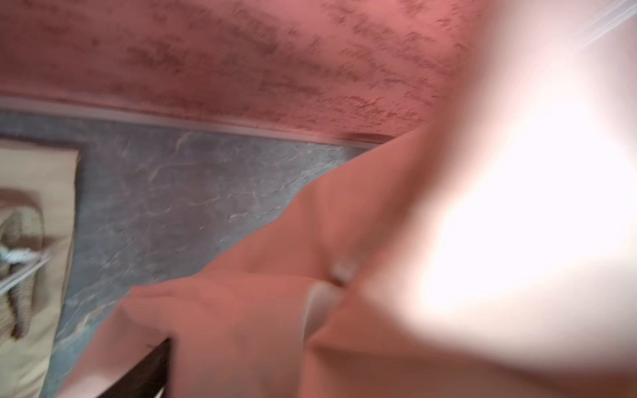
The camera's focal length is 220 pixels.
the cloth at 54,167 approach-axis distance ahead of gripper - 21.3 cm
the cloth at 54,167 horizontal side vs hand - left
